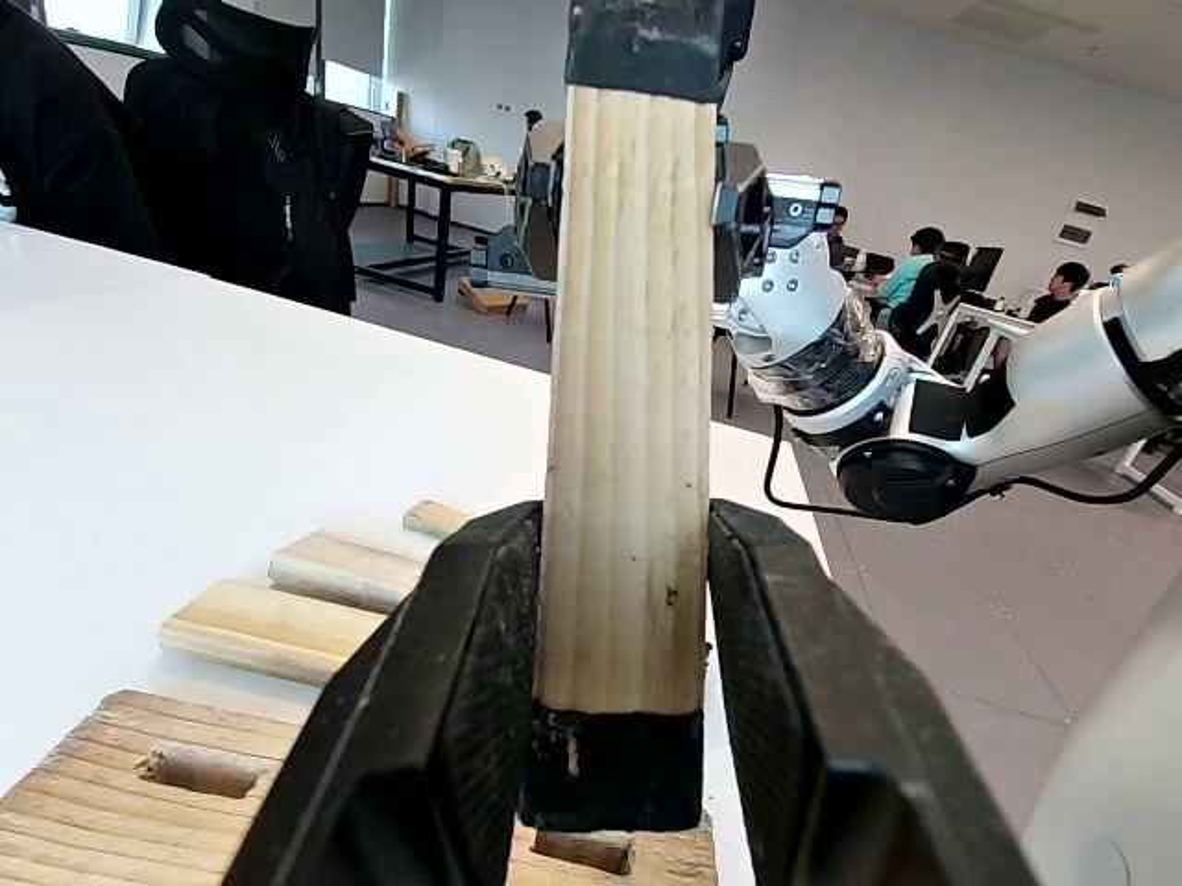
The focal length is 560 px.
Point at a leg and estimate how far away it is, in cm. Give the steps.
Position in the image: (628, 405)
Opposite edges: (552, 409), (708, 419)
Apparent span = sqrt((708 - 552)^2 + (419 - 409)^2) = 156 px
Real span ≈ 2.7 cm
Depth = focal length * real span / apparent span = 560 * 2.7 / 156 = 9.7 cm
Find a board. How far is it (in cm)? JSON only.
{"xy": [111, 813], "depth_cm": 18.1}
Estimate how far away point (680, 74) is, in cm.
10.7
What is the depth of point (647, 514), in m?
0.093
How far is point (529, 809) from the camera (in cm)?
8.7
